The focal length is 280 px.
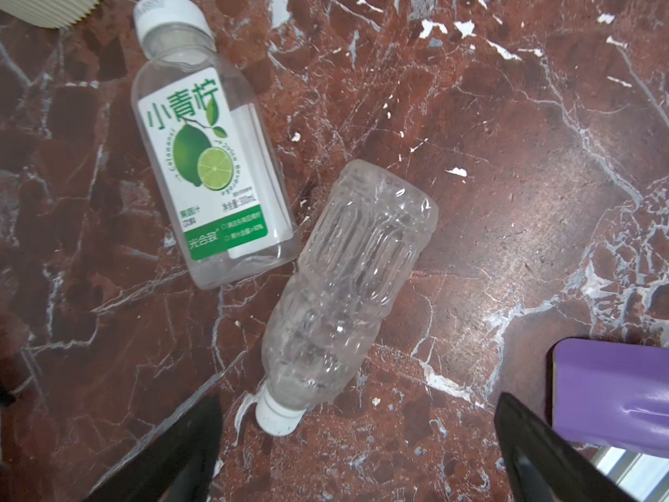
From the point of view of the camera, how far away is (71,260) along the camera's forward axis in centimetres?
24.8

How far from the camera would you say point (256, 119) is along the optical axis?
7.21 inches

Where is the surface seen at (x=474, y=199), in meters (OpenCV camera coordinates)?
(0.094, -0.032, 0.181)

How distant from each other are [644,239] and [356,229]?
7.40 inches

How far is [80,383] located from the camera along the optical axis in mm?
260

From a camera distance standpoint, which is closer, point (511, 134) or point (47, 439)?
point (511, 134)

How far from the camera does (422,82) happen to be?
180mm

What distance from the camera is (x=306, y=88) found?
0.641 ft

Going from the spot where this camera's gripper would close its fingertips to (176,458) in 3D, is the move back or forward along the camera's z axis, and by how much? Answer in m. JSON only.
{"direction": "back", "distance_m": 0.018}

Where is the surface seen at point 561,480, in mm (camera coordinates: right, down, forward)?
(52, 49, 60)

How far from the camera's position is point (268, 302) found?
0.717 ft

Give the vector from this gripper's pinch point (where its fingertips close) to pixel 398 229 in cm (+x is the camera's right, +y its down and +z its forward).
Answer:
(2.4, -6.0, 4.2)

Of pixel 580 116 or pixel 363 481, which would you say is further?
pixel 363 481

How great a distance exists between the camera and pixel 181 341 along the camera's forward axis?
237mm

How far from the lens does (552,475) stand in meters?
0.06

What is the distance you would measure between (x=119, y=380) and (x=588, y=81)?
0.40 meters

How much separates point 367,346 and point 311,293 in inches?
1.69

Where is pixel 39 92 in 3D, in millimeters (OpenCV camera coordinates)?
(-224, -114, 236)

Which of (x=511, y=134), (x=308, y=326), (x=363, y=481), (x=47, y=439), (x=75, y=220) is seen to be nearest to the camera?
(x=308, y=326)

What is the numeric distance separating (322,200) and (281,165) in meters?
0.04

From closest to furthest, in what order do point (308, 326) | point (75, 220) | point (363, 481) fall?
1. point (308, 326)
2. point (363, 481)
3. point (75, 220)

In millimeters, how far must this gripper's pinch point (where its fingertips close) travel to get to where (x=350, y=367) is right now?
63

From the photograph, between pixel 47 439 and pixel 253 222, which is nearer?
pixel 253 222

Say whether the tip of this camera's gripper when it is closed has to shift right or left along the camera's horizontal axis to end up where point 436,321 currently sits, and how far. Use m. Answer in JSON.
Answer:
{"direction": "right", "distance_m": 0.066}

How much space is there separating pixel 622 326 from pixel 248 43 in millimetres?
310

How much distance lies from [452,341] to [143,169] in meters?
0.26

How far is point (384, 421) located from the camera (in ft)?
0.69
